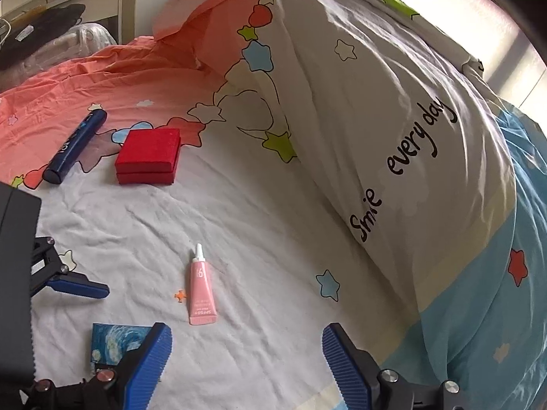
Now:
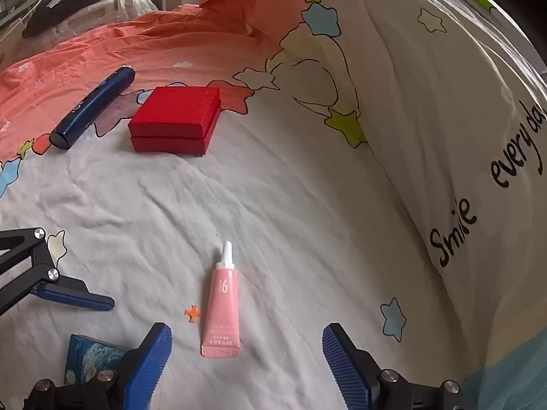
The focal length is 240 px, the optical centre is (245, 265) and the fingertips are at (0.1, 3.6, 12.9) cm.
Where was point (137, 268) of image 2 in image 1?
[135, 270]
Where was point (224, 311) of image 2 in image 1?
[202, 289]
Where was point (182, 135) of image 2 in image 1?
[156, 170]
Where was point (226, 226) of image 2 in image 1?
[195, 233]
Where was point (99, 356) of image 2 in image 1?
[118, 333]
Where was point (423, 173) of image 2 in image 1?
[338, 176]
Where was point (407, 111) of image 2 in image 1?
[323, 131]
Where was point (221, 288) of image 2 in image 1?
[198, 274]
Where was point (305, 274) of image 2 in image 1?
[255, 260]
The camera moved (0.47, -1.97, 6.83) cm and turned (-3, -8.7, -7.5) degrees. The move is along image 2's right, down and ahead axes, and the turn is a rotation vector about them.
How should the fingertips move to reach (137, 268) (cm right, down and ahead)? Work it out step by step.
In image 1: (135, 270)
Lens distortion: small
Without the rotation = (135, 270) rotated by (3, 8.7, 7.5) degrees = (177, 246)
Parallax in x = 177 - 137 = 40 px
Pixels from centre = 177 - 245 = -68 px
Depth = (focal length · move right - pixels from centre · move ahead) / parallax = (240 · 0.47 - (-68) · 6.83) / 40 = (112.8 - (-464.44)) / 40 = 577.24 / 40 = 14.4 cm
Right of the camera ≈ -7.0 cm
Down from the camera ≈ 0.2 cm
From the fingertips = (right, down, depth) - fingertips = (-7.0, 0.2, 14.4) - (0.1, 3.6, 12.9) = (-7.1, -3.4, 1.5) cm
Between the fingers? no
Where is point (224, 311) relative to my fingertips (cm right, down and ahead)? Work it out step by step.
In image 1: (202, 289)
Lens distortion: small
Without the rotation = (202, 289) rotated by (3, 8.7, 7.5) degrees = (237, 273)
Parallax in y = 273 - 311 = -38 px
Pixels from centre = 273 - 265 = 8 px
Depth = (focal length · move down - pixels from centre · move ahead) / parallax = (240 · (-1.97) - 8 · 6.83) / (-38) = (-472.8 - 54.64) / (-38) = -527.44 / (-38) = 13.9 cm
Right of the camera = (x - centre x) · depth / focal length = (224 - 245) · 13.9 / 240 = -1.2 cm
Down from the camera = (y - centre y) · depth / focal length = (311 - 265) · 13.9 / 240 = 2.7 cm
From the fingertips = (right, down, depth) - fingertips = (-1.2, 2.7, 13.9) - (0.1, 3.6, 12.9) = (-1.3, -0.9, 1.0) cm
Between the fingers? maybe
